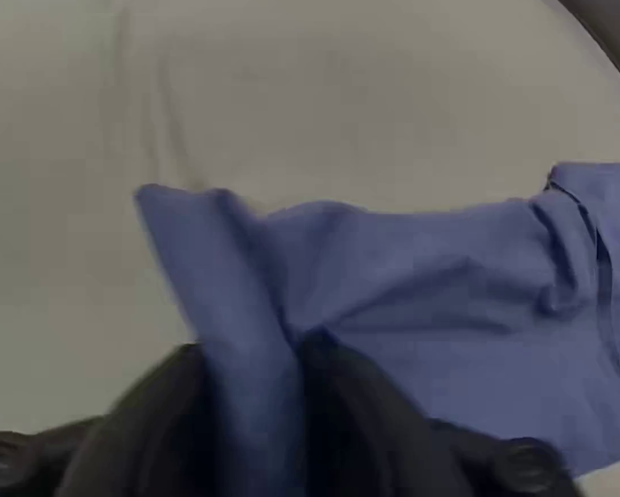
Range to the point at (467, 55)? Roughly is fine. I'd estimate 27 cm.
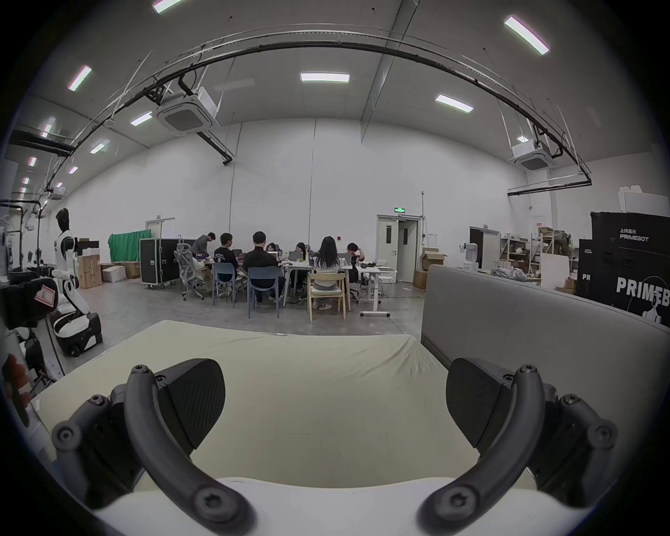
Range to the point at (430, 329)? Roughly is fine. I'd estimate 112 cm.
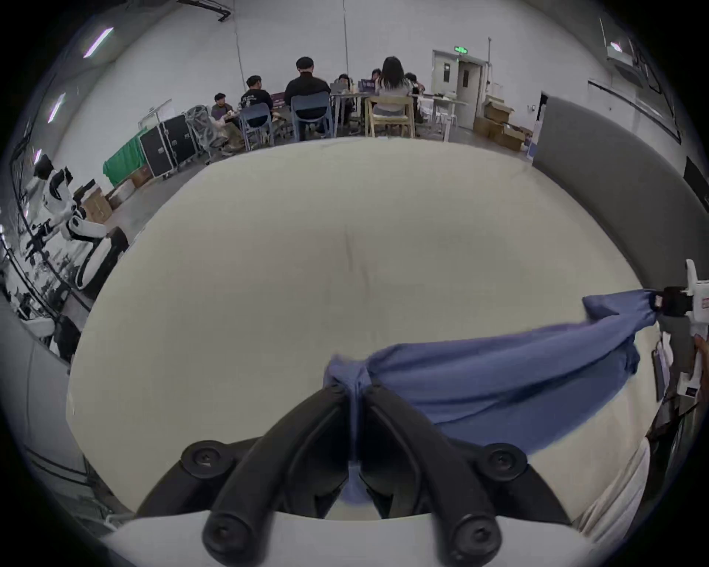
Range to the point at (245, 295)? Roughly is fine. I'd estimate 32 cm.
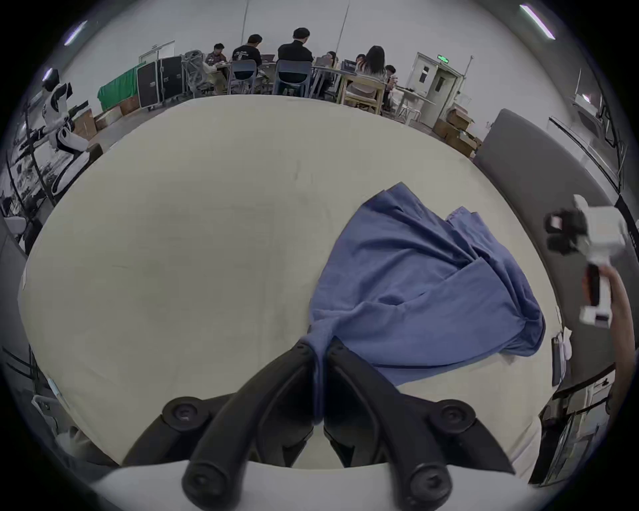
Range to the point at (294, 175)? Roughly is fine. I'd estimate 34 cm.
